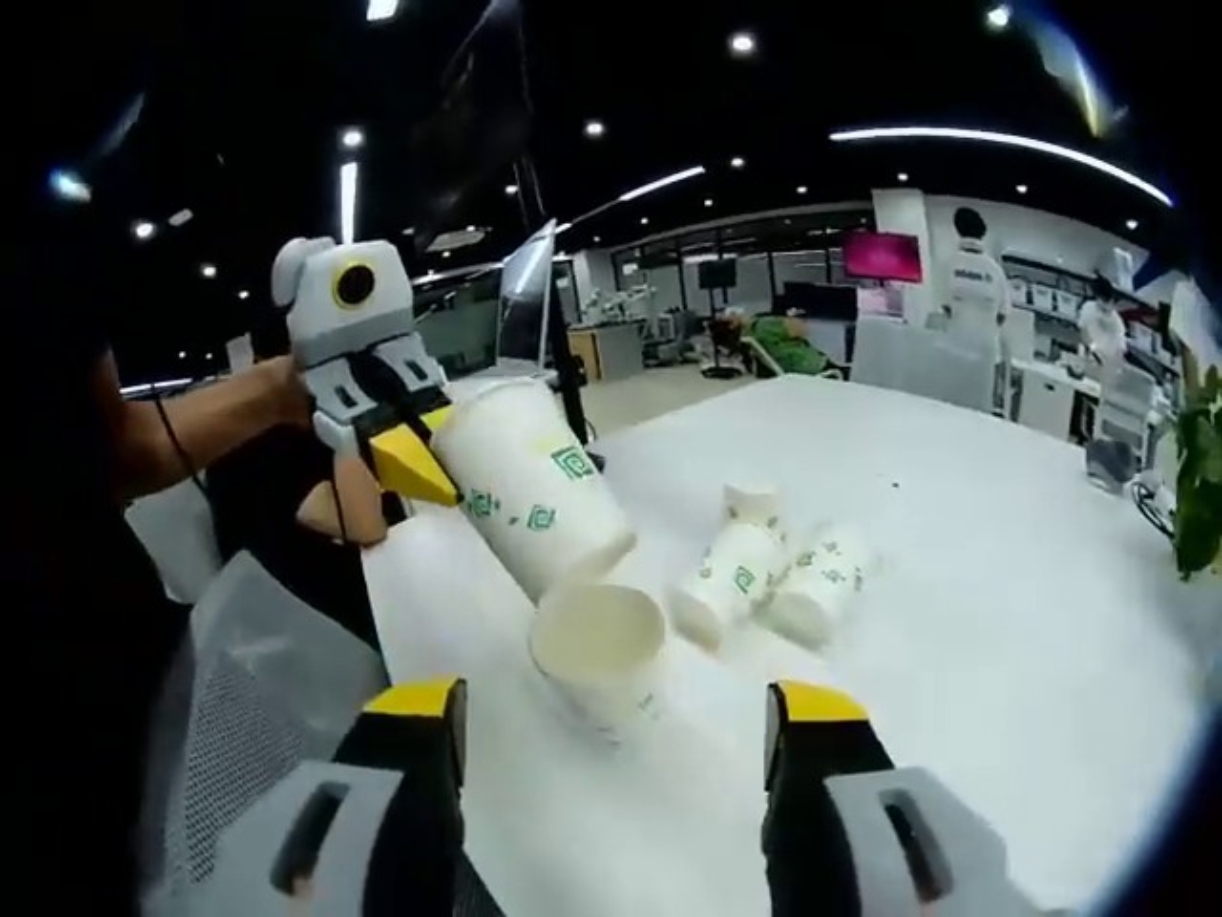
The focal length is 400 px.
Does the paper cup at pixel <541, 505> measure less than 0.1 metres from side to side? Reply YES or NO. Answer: YES.
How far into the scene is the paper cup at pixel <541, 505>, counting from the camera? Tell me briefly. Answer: The camera is 0.151 metres from the paper cup at pixel <541, 505>.
